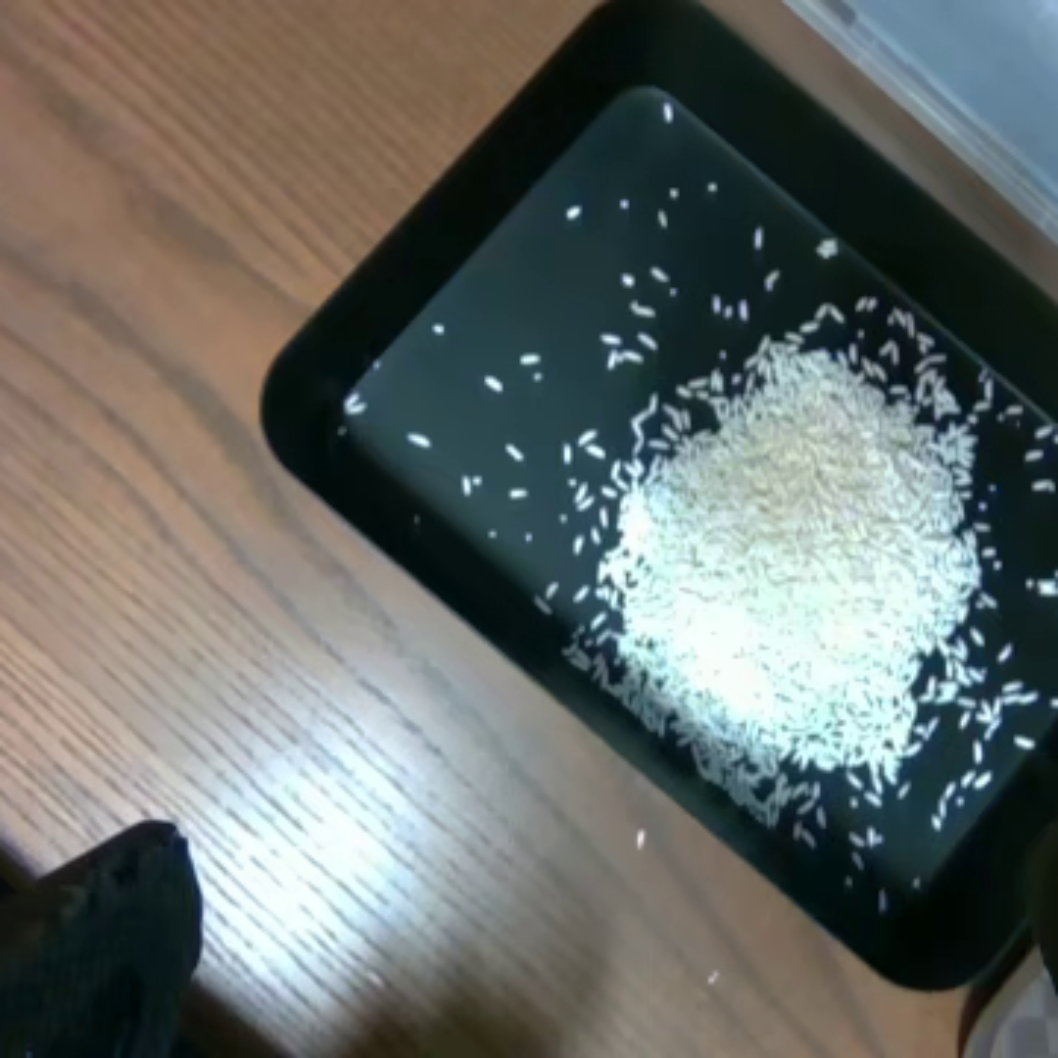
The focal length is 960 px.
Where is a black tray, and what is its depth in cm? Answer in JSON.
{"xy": [656, 113], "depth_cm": 32.2}
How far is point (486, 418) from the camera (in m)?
0.311
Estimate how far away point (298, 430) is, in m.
0.296
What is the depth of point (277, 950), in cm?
30.1
